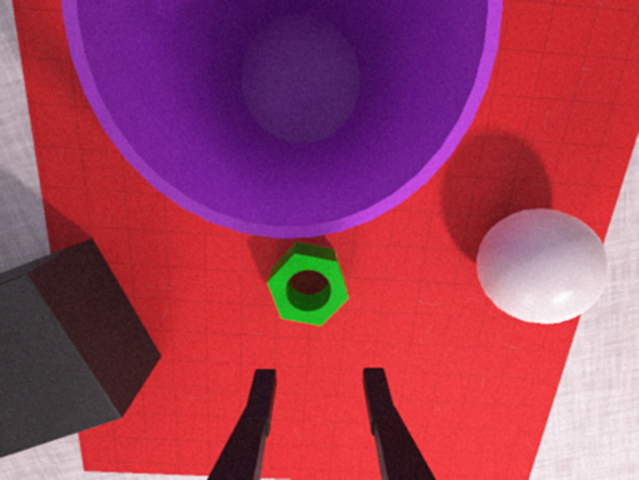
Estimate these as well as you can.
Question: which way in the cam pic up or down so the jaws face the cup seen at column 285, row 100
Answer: up

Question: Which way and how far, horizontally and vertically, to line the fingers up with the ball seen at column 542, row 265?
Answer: right: 97 millimetres / up: 33 millimetres

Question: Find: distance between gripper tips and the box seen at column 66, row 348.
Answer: 119 millimetres

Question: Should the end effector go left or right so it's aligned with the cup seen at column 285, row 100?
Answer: left

